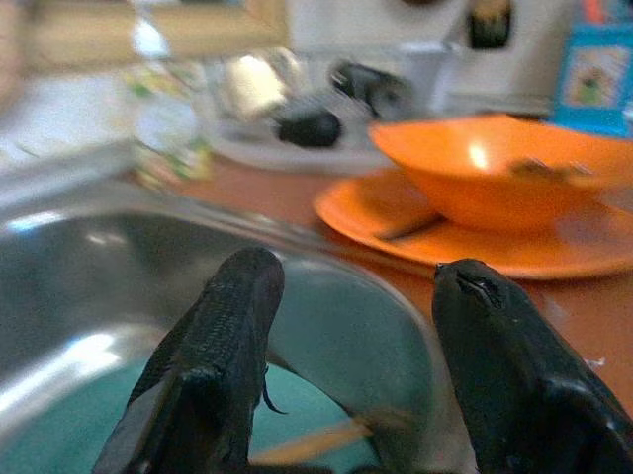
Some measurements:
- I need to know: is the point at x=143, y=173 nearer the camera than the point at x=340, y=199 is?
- no
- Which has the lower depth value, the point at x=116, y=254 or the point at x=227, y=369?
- the point at x=227, y=369
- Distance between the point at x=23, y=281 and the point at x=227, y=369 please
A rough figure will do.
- 39 centimeters
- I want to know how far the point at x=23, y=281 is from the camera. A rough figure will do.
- 35 centimeters
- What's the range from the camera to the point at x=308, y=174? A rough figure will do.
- 46 centimeters
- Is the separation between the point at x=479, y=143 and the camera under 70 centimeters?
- yes
